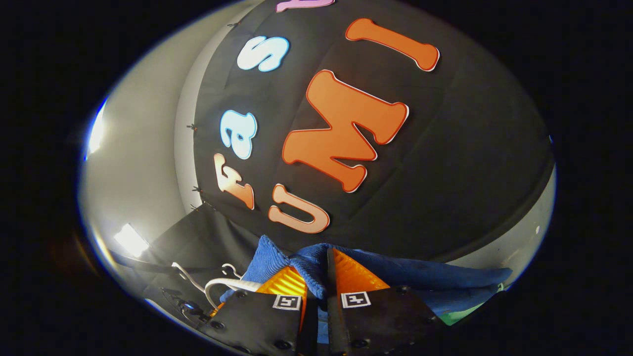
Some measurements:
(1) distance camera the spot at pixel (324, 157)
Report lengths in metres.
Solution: 0.535 meters
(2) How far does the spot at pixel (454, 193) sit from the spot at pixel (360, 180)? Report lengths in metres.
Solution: 0.393 meters
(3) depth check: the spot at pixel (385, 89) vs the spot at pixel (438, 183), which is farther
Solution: the spot at pixel (438, 183)
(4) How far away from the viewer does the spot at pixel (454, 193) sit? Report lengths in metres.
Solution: 0.441 meters
